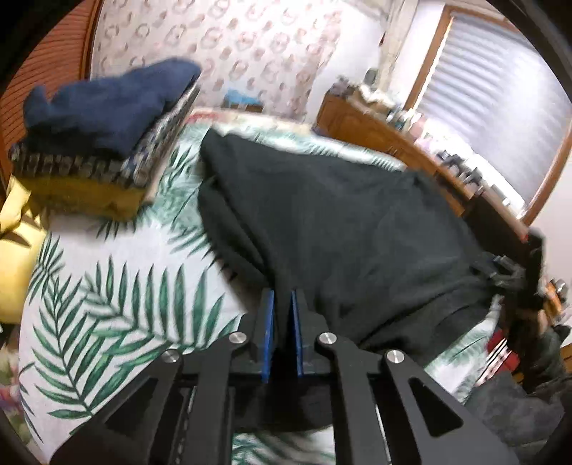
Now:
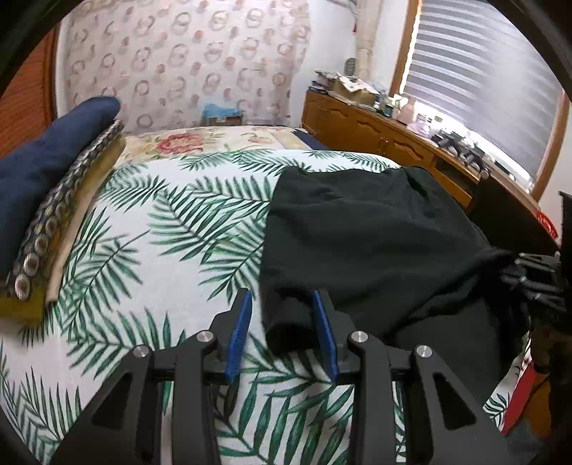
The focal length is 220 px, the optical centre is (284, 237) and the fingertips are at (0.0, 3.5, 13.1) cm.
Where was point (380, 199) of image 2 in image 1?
[385, 195]
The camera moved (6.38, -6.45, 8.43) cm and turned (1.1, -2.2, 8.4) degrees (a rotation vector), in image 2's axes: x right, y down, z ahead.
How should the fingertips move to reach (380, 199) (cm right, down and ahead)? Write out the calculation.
Same point in image 1: (385, 195)
Lens distortion: too large to triangulate
Estimated depth ≈ 25.3 cm
Right of the camera ≈ 11.9 cm
Down from the camera ≈ -4.7 cm
From the fingertips = (right, down, depth) - fingertips = (11.9, -4.7, 25.3) - (0.0, 3.5, 13.1) = (11.9, -8.2, 12.2) cm
Between the fingers? no
